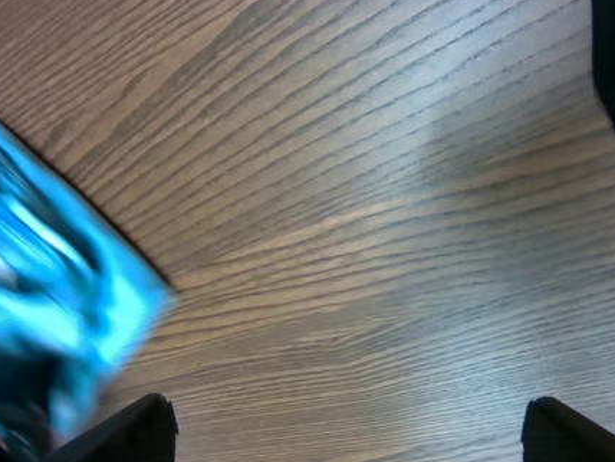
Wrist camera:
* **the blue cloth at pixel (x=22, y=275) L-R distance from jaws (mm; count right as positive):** -244
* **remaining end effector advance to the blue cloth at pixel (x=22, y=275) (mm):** 231
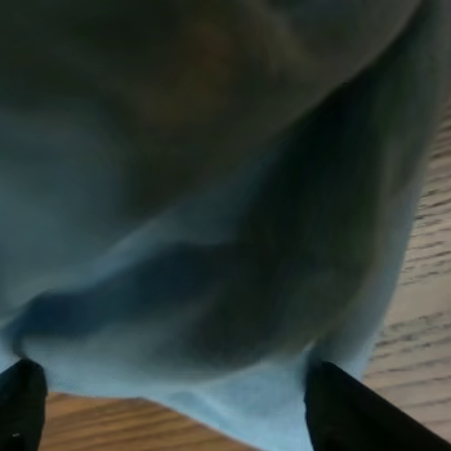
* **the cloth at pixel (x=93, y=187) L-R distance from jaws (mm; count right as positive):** -20
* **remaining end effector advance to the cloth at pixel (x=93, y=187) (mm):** 27
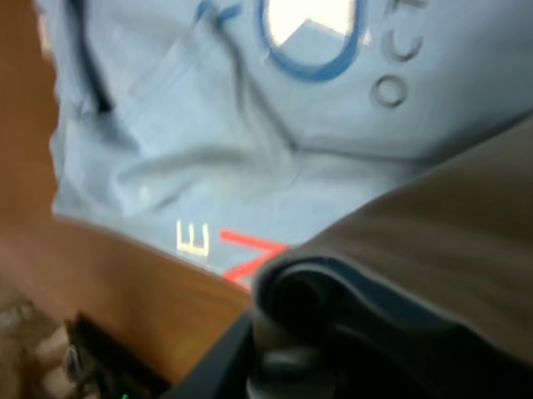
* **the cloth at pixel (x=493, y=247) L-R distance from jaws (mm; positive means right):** +76
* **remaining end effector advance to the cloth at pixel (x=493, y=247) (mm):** 48
